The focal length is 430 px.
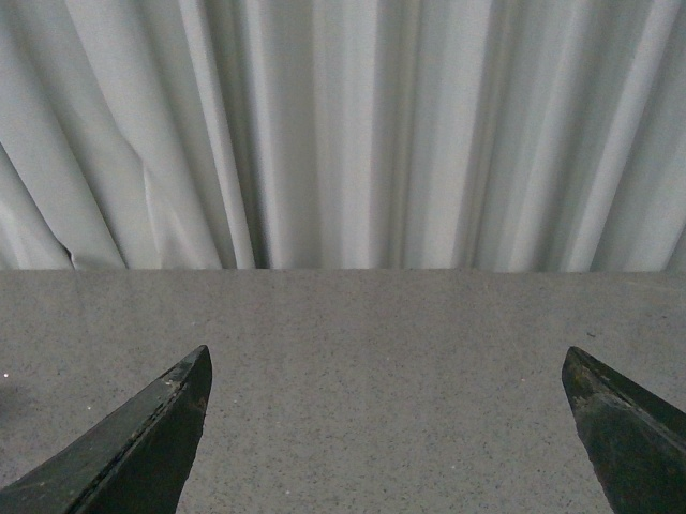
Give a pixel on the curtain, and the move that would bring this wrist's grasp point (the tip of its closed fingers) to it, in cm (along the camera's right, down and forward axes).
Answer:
(343,129), offset (-0.8, -21.0, 49.9)

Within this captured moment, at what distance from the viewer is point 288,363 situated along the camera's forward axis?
0.496 meters

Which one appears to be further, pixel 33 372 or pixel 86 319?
pixel 86 319

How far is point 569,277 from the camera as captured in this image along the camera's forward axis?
2.156ft

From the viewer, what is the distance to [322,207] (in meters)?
0.690

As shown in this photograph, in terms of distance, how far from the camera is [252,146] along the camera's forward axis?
611 mm

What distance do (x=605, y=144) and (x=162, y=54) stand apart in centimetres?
59.0

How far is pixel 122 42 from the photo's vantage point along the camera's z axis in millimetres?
489

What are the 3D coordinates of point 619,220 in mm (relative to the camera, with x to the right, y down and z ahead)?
(432, -66, 664)

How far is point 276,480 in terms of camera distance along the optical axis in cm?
37.3

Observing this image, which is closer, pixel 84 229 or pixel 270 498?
pixel 270 498

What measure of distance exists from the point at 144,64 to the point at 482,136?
44.7 cm

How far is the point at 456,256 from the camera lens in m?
0.682

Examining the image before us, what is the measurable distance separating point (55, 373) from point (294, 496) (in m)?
0.326

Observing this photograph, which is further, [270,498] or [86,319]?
[86,319]

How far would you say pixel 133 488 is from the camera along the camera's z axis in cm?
6.9

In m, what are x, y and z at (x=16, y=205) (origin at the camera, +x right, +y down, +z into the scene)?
(-0.481, -0.084, 0.621)

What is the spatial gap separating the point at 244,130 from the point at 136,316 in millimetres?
299
